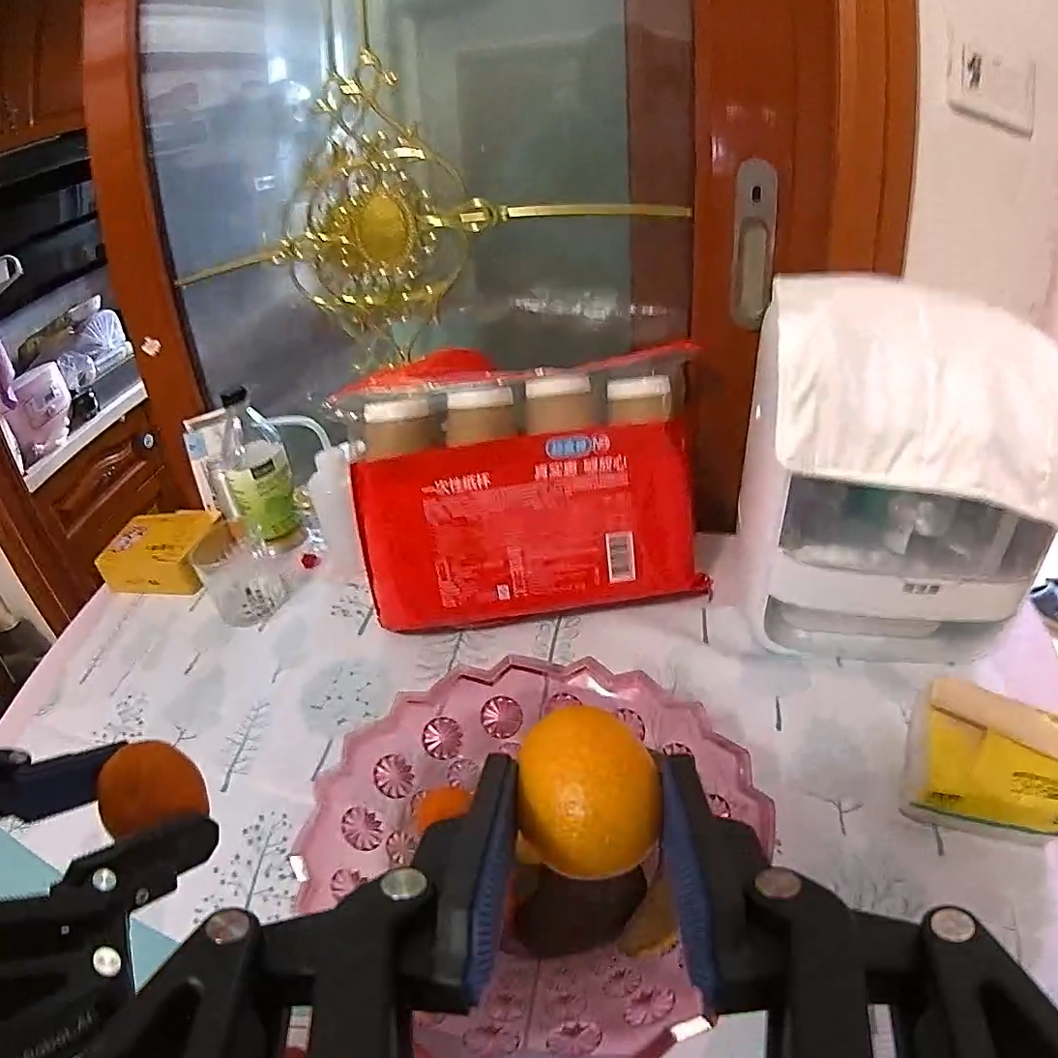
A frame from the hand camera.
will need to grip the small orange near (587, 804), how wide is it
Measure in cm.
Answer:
Around 2.7 centimetres, I'd say.
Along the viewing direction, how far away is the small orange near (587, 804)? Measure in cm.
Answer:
Maybe 10.5 centimetres.
